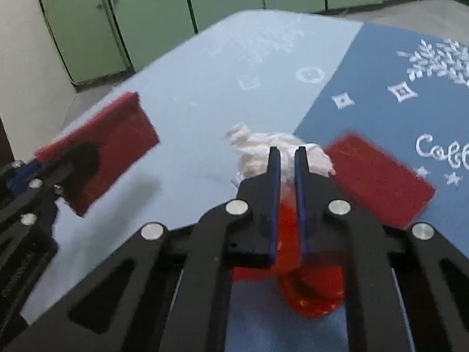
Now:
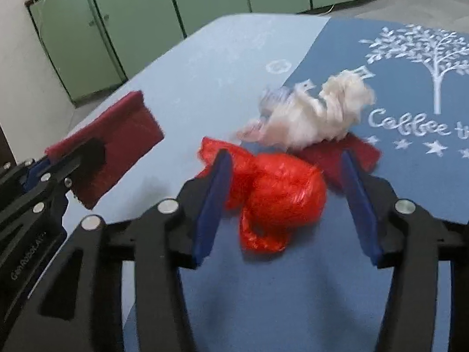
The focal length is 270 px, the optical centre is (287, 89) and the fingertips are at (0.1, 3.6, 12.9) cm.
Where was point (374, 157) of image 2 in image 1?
[427, 194]
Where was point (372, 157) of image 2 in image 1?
[425, 193]
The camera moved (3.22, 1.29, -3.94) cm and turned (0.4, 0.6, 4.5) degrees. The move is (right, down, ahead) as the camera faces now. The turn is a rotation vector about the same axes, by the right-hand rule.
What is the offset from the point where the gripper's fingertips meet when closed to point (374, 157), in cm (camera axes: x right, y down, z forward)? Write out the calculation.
In image 1: (427, 194)
Lens distortion: too large to triangulate
Estimated depth ≈ 19.2 cm
Right of the camera ≈ 6.6 cm
Down from the camera ≈ 5.1 cm
From the fingertips = (right, down, depth) − fingertips = (6.6, 5.1, 19.2) − (0.1, 3.6, 12.9) = (6.5, 1.5, 6.3) cm
Is that point where the fingertips would close? no
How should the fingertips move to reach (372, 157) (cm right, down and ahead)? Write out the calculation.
In image 1: (425, 193)
Lens distortion: too large to triangulate
Estimated depth ≈ 19.2 cm
Right of the camera ≈ 6.4 cm
Down from the camera ≈ 5.1 cm
From the fingertips = (right, down, depth) − fingertips = (6.4, 5.1, 19.2) − (0.1, 3.6, 12.9) = (6.3, 1.5, 6.3) cm
Is that point where the fingertips would close? no
